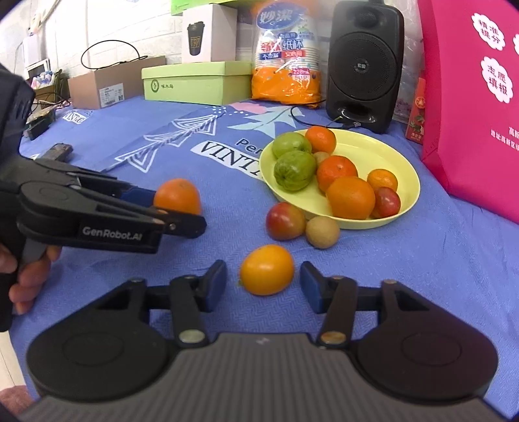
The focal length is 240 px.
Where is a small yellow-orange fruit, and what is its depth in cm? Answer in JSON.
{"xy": [267, 269], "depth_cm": 12.8}
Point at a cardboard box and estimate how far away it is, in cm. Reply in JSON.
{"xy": [107, 84], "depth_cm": 51.1}
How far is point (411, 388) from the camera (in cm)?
3.3
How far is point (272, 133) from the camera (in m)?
0.349
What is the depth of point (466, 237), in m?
0.184
